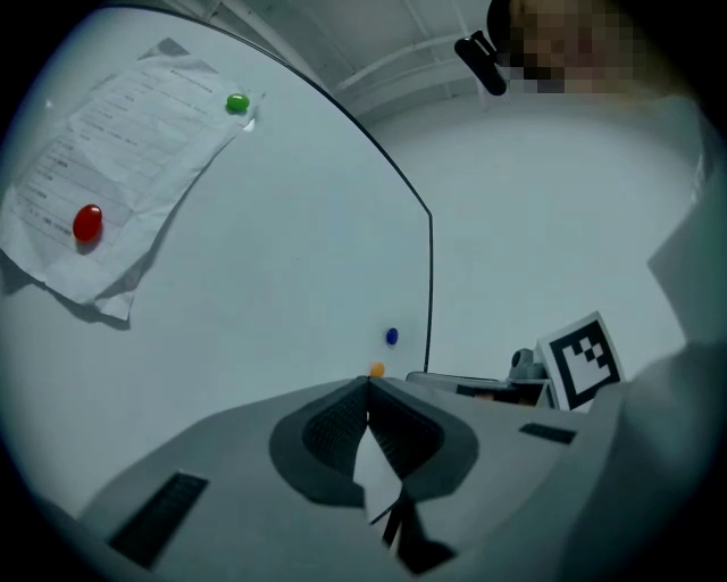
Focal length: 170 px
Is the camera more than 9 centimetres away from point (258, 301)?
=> Yes
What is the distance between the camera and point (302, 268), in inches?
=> About 7.2 inches
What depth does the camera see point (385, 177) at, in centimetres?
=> About 34.8 centimetres
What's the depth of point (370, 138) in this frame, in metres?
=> About 0.322 metres
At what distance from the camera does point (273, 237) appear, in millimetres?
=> About 160 millimetres
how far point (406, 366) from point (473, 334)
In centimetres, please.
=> About 33.8 centimetres
